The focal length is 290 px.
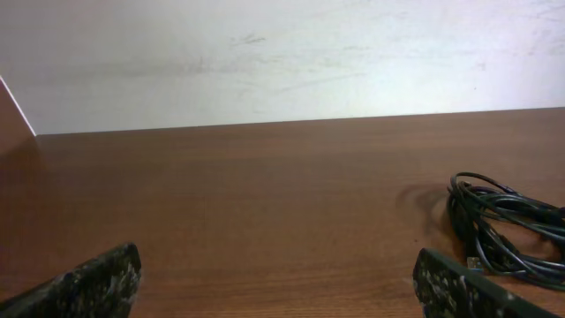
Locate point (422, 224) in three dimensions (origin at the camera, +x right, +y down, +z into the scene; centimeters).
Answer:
(16.5, 7.7, 33.7)

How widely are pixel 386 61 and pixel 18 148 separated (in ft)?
2.55

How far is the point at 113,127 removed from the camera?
64.3cm

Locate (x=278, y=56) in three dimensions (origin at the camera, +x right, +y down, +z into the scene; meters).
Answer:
(-0.009, -0.202, 0.563)

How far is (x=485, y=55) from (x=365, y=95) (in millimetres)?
239

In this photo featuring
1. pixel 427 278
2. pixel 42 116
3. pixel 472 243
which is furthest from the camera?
pixel 42 116

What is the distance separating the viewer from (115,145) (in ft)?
1.90

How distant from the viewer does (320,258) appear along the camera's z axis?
304 mm

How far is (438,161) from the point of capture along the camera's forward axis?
1.486 ft

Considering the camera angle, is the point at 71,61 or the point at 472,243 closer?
the point at 472,243

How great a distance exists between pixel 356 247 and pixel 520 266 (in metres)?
0.15

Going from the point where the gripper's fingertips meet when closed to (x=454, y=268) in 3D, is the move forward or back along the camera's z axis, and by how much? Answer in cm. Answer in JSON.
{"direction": "back", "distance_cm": 1.7}

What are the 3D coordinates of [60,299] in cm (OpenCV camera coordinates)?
(-4.7, 3.0, 6.0)

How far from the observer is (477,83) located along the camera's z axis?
586 mm

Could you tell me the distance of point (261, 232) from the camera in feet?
1.12

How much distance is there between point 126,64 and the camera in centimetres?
57.2

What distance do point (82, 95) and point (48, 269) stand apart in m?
0.42

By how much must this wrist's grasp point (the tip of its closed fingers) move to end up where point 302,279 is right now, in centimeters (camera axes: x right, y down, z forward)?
(2.0, 8.5, 18.8)

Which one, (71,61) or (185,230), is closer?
(185,230)

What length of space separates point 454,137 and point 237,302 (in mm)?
470

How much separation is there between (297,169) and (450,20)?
0.40 meters

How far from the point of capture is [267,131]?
23.19 inches

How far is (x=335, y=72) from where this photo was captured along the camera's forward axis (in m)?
0.58

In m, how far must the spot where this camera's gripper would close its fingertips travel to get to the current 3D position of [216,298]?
0.21

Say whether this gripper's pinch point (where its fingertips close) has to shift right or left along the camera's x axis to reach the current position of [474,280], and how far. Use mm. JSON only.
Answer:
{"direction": "right", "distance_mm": 49}

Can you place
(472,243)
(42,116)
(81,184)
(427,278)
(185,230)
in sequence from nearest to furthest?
(427,278)
(472,243)
(185,230)
(81,184)
(42,116)

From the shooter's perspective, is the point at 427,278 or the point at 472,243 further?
the point at 472,243
